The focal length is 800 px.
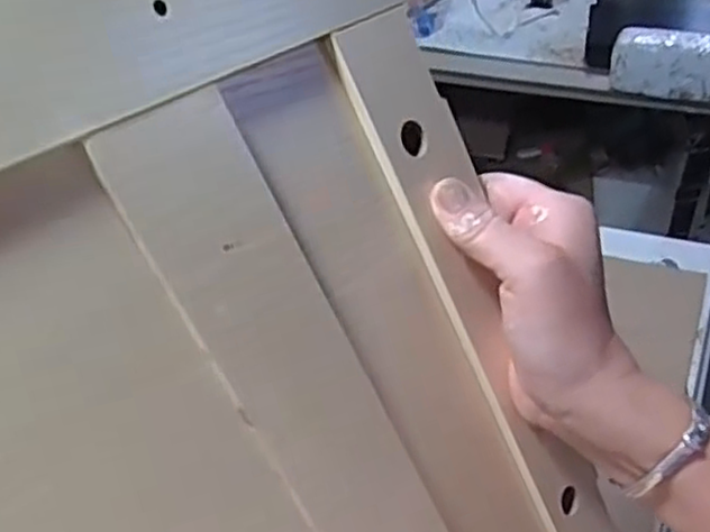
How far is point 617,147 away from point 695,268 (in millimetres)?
1314

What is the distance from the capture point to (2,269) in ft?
0.751

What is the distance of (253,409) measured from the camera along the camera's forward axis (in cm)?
26.6

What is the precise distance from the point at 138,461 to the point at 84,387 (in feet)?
0.090

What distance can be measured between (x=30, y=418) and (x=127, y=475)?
0.032 m

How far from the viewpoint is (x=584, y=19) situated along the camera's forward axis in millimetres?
2059

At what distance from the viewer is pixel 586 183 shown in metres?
2.404

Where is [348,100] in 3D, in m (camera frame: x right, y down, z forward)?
(0.000, -0.062, 0.316)

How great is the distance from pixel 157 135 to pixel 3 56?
0.143 feet

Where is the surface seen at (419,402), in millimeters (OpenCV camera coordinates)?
(27, 56, 320)

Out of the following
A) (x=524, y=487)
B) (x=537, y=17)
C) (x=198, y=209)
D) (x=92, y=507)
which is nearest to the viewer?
(x=92, y=507)

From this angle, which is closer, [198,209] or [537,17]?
[198,209]

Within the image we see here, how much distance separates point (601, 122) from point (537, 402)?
7.115ft

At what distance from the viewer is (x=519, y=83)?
176.4 centimetres

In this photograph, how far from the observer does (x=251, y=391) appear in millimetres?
266

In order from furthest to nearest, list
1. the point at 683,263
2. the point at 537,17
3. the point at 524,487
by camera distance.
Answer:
the point at 537,17 → the point at 683,263 → the point at 524,487

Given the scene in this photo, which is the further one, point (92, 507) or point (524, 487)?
point (524, 487)

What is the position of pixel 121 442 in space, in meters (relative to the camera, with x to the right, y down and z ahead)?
(-0.067, 0.053, 0.245)

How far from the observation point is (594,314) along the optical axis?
314 mm

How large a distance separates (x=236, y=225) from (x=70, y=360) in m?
0.066

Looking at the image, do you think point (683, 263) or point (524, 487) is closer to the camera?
point (524, 487)

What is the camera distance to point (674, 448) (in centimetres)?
30.3

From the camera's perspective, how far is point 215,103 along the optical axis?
0.270 m
